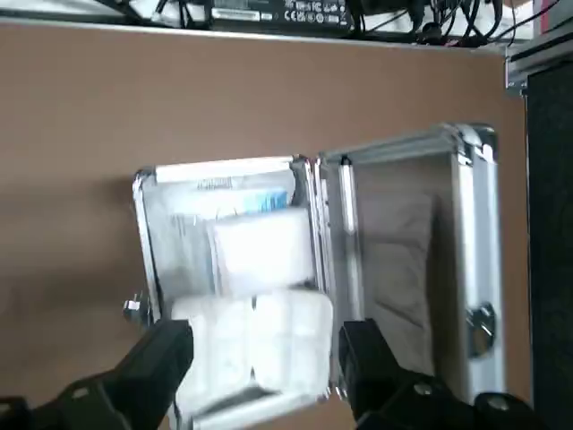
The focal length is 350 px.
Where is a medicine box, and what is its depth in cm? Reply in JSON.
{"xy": [414, 269], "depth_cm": 26.3}
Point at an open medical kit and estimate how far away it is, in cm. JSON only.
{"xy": [148, 241], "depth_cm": 29.2}
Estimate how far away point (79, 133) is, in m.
0.37
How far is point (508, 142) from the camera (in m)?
0.60
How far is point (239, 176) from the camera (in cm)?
33.2
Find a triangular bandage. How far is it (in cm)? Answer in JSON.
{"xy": [291, 345], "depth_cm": 34.2}
